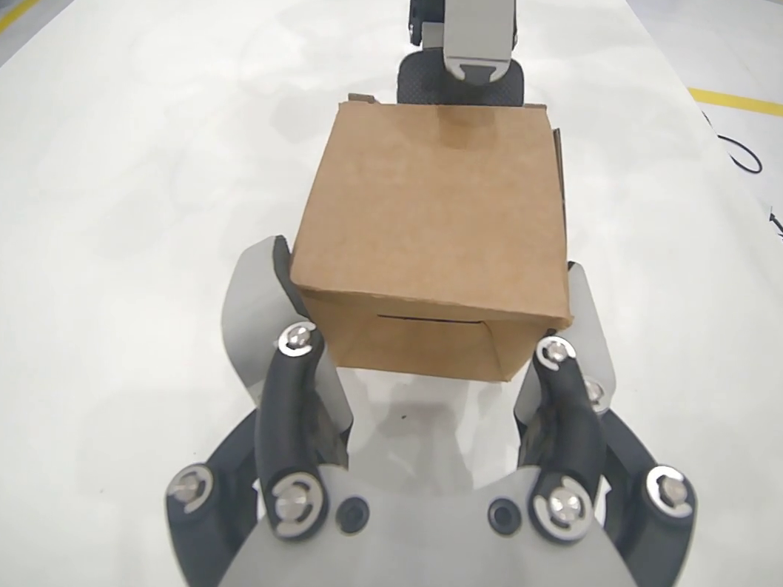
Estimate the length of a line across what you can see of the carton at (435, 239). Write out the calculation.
Physical size ≈ 7.8 cm
Endpoints: (296, 234), (566, 245)
Size in the image = √((566 − 296)² + (245 − 234)²) = 270 px
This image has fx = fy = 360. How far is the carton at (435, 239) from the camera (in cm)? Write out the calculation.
Depth = focal length × physical size ÷ size in the image = 360 × 7.8 ÷ 270 = 10.4 cm
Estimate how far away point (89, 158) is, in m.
0.203
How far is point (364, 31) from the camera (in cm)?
31.2
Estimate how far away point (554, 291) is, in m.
0.095
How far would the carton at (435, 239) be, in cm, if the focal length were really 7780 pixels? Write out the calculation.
Depth = focal length × physical size ÷ size in the image = 7780 × 7.8 ÷ 270 = 224.8 cm
